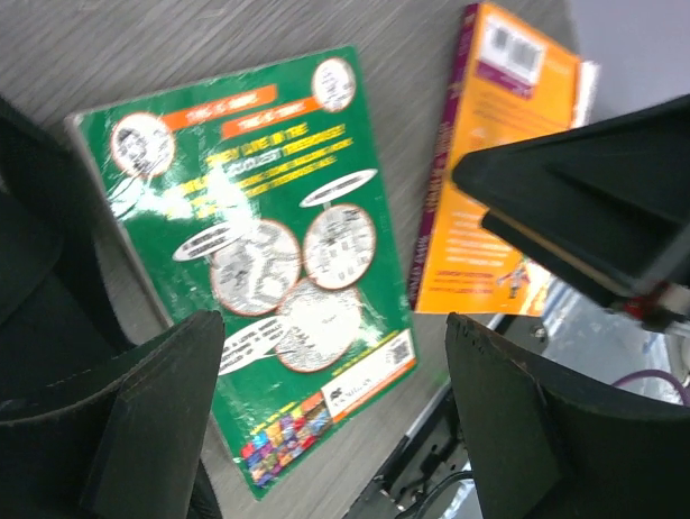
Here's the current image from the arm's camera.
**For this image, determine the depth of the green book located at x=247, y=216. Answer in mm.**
About 194 mm.

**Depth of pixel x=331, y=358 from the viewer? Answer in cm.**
Its depth is about 24.2 cm.

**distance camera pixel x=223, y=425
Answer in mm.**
Approximately 208 mm.

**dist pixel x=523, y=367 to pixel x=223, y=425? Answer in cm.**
Somewhere around 16.0 cm.

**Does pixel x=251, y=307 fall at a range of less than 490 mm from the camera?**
Yes

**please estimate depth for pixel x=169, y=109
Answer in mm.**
Approximately 164 mm.

